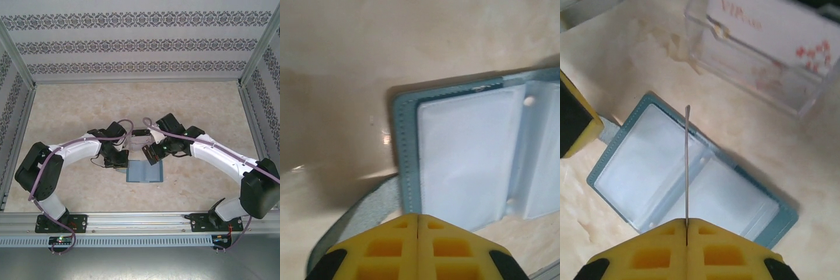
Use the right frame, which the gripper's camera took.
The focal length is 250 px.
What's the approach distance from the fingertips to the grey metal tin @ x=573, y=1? approximately 0.062 metres
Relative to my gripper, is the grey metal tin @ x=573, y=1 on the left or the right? left
